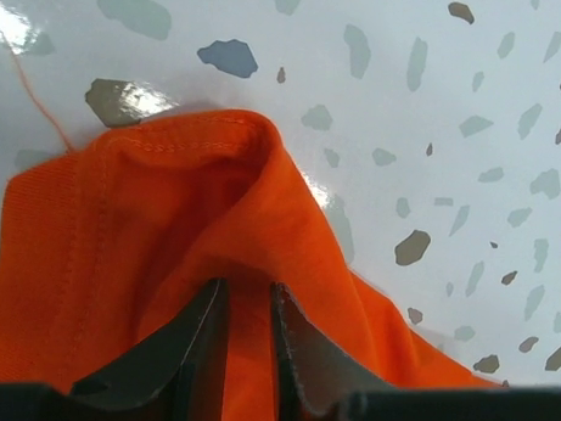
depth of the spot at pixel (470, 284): 22.3 cm.
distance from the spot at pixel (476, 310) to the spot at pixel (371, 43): 13.8 cm.
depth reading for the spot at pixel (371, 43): 17.0 cm.
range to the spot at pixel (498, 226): 22.1 cm.
